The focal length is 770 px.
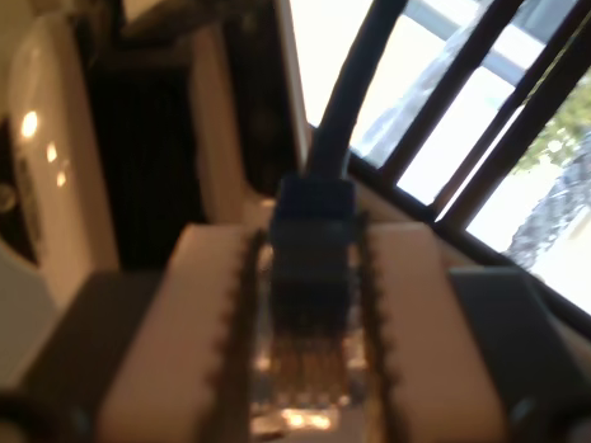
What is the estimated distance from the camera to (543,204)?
293.0cm

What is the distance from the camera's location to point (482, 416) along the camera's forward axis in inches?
2.77

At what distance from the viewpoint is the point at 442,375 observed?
0.254ft

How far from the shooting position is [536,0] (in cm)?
264.2

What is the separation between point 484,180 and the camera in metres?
2.742

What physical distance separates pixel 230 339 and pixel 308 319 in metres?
0.023

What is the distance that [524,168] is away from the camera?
9.263 feet

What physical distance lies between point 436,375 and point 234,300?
0.091 feet

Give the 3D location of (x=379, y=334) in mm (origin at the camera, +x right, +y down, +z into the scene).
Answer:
(9, 13, 86)

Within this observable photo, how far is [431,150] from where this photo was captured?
2.730 meters

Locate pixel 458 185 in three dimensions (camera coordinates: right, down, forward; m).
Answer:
(0.580, -0.127, 2.745)

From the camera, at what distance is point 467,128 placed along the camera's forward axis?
270.0 centimetres

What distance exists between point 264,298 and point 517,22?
275.4cm

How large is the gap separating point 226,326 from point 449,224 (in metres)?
2.723

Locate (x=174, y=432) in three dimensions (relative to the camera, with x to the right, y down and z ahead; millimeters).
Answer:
(-11, 19, 70)

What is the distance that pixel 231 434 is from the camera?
0.077 meters
